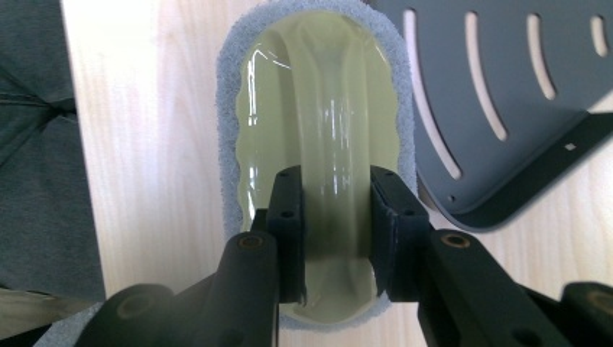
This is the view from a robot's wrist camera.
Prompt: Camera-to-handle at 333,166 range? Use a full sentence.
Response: In this image, the depth of the handle at 333,166 is roughly 0.089 m.

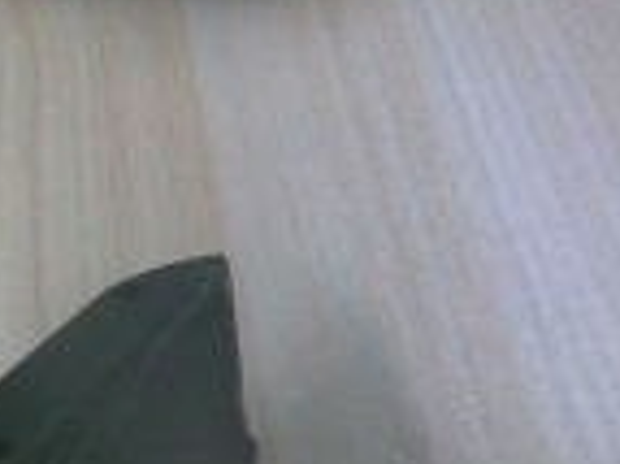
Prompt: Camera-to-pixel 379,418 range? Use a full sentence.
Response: In this image, the depth of pixel 379,418 is roughly 0.104 m.

